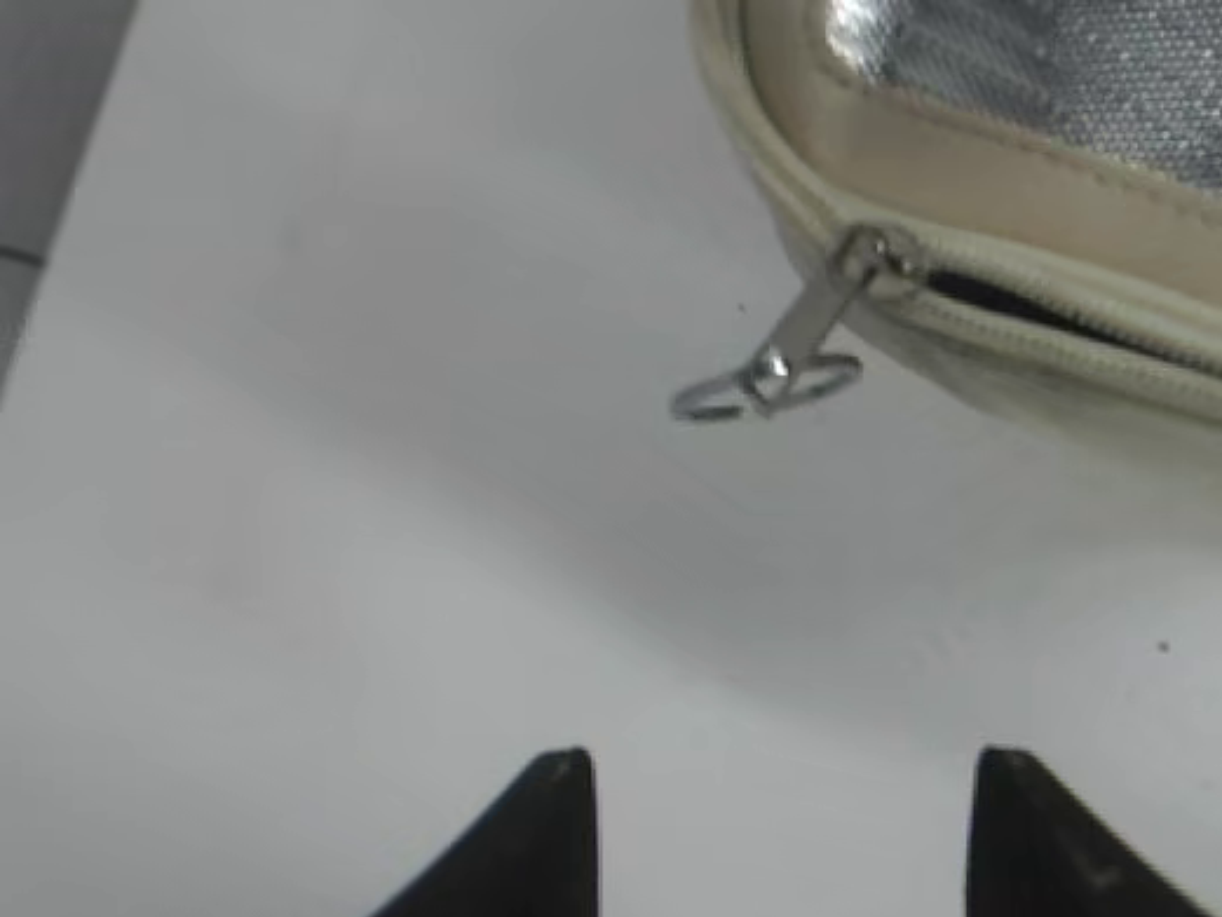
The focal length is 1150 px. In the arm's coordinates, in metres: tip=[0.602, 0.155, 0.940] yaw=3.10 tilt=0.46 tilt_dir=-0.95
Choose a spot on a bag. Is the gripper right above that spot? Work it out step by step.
Bag: at (1216, 212)
Where the gripper would land: (969, 666)
Error right in the image ≈ 0.044 m
Error up in the image ≈ 0.072 m
Image right, in the arm's axes = (cos(yaw), sin(yaw)) = (cos(3.10), sin(3.10)) = (-0.999, 0.042)
Image up, in the arm's axes = (-sin(yaw), cos(yaw)) = (-0.042, -0.999)
Move = error right × image right + error up × image up = 0.044 × (-0.999, 0.042) + 0.072 × (-0.042, -0.999) = (-0.047, -0.070) m
Goal = tip + move = (0.602, 0.155) + (-0.047, -0.070) = (0.555, 0.085) m
Distance to move = √((-0.047)² + (-0.070)²) = 0.084 m
Lined up (within 0.02 m)? 0.084 ≥ 0.02, so no
